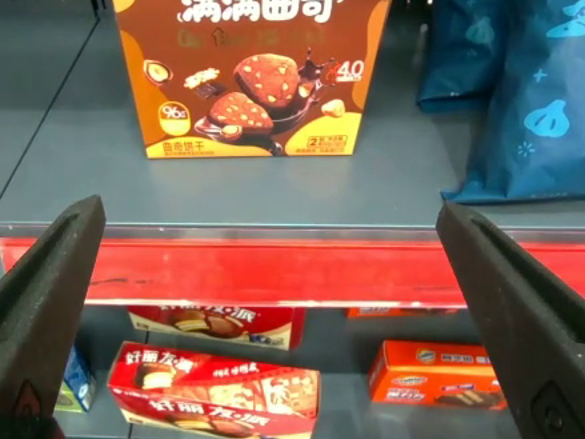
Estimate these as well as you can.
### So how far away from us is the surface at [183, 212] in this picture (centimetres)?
Maybe 24.0 centimetres.

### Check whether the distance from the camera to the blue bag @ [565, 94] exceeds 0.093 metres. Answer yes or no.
yes

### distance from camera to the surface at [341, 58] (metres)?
0.227 metres.

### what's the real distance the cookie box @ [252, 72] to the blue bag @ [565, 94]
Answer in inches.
5.9 inches or so.

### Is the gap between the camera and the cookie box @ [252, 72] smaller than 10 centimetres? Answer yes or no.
no

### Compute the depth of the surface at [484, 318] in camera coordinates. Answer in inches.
Close to 4.1 inches.

